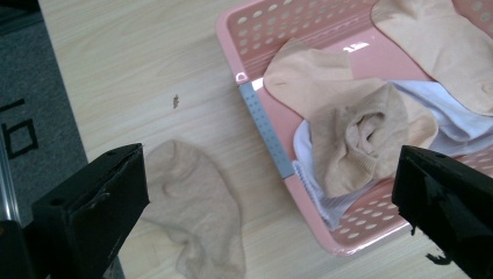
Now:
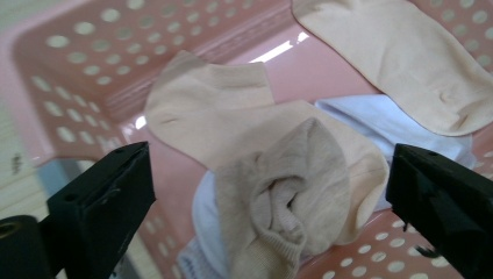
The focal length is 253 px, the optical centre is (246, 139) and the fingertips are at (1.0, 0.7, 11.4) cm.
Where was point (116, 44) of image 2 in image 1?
[264, 27]
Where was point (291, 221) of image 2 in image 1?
[369, 147]
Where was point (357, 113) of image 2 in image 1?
[416, 91]
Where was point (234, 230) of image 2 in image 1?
[323, 157]
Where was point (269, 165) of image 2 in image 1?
[357, 111]
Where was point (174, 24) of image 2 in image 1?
[297, 18]
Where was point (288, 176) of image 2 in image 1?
[375, 113]
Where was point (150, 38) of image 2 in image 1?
[280, 26]
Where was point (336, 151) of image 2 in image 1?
[402, 108]
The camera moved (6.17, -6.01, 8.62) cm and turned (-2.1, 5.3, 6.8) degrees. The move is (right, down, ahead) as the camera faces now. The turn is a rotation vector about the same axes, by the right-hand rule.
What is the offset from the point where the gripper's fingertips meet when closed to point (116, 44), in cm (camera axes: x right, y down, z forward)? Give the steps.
Same point in image 1: (264, 27)
Lens distortion: small
With the camera's turn undone = (264, 27) rotated by (2.1, -5.3, -6.8) degrees = (227, 16)
Shift in x = 227 - 116 = 111 px
Pixels from centre = 227 - 246 = -19 px
Depth = (focal length · move right - pixels from centre · move ahead) / shift = (253 · 6.17 - (-19) · 8.62) / 111 = (1561.01 - (-163.78)) / 111 = 1724.79 / 111 = 15.5 cm
Right of the camera = (x - centre x) · depth / focal length = (116 - 246) · 15.5 / 253 = -8.0 cm
Down from the camera = (y - centre y) · depth / focal length = (44 - 139) · 15.5 / 253 = -5.8 cm
From the fingertips = (right, down, depth) - fingertips = (-8.0, -5.8, 15.5) - (1.0, 0.7, 11.4) = (-9.0, -6.5, 4.1) cm
If I closed now, would that point be between the fingertips? no
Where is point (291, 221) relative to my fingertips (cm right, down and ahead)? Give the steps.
Same point in image 1: (369, 147)
Lens distortion: small
With the camera's turn undone = (369, 147) rotated by (2.1, -5.3, -6.8) degrees = (341, 125)
Shift in y = 125 - 221 = -96 px
Pixels from centre = 125 - 139 = -14 px
Depth = (focal length · move down - pixels from centre · move ahead) / shift = (253 · (-6.01) - (-14) · 8.62) / (-96) = (-1520.53 - (-120.68)) / (-96) = -1399.85 / (-96) = 14.6 cm
Right of the camera = (x - centre x) · depth / focal length = (291 - 246) · 14.6 / 253 = 2.6 cm
Down from the camera = (y - centre y) · depth / focal length = (221 - 139) · 14.6 / 253 = 4.7 cm
From the fingertips = (right, down, depth) - fingertips = (2.6, 4.7, 14.6) - (1.0, 0.7, 11.4) = (1.6, 4.0, 3.2) cm
If I closed now, would that point be between the fingertips? no
